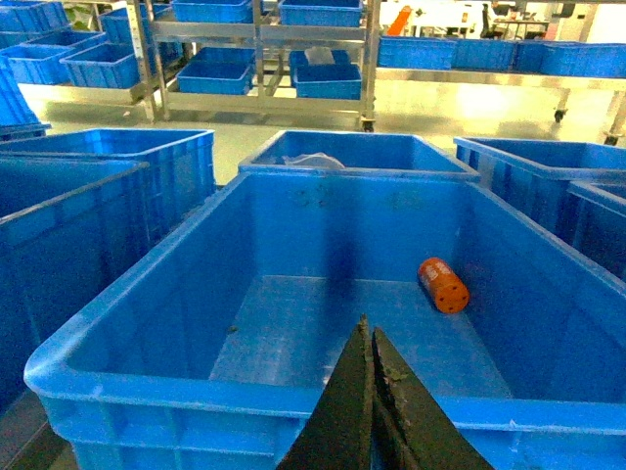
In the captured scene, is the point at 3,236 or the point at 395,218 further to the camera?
the point at 395,218

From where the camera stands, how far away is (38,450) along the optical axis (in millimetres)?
300

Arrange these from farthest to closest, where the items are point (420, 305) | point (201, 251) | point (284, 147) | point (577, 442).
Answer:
point (284, 147) → point (420, 305) → point (201, 251) → point (577, 442)

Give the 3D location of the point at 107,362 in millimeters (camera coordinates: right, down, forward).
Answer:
(-111, 61, 202)

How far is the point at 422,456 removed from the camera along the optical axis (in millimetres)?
61

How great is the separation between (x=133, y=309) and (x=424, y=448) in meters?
0.209

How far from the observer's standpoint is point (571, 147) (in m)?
0.955

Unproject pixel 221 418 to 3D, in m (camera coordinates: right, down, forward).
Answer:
(-0.039, 0.069, 0.155)

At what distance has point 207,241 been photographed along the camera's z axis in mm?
355

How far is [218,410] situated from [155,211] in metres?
0.589

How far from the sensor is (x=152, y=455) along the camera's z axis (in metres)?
0.164

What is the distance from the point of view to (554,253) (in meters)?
0.317

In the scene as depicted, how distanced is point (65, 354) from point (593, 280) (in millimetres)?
315

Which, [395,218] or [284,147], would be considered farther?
[284,147]

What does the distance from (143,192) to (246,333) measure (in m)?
0.268

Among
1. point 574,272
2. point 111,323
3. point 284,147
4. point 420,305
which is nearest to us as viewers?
point 111,323

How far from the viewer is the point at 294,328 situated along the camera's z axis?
1.553 ft

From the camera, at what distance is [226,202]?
41.9 cm

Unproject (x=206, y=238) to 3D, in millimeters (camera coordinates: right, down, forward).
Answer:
(-103, -5, 355)

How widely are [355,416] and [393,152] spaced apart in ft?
3.142

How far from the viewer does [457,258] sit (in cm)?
53.1

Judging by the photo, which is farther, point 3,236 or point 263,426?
point 3,236

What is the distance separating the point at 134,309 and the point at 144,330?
2.0 cm
